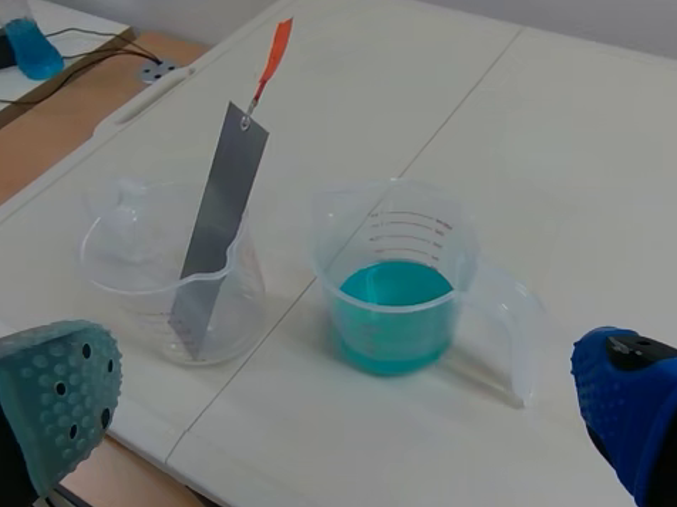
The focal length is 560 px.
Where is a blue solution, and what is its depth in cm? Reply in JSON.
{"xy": [40, 60], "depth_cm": 92.1}
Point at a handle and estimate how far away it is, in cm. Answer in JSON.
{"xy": [169, 81], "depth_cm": 55.1}
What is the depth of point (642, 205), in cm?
42.6
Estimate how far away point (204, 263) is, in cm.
33.7
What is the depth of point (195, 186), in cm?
34.1
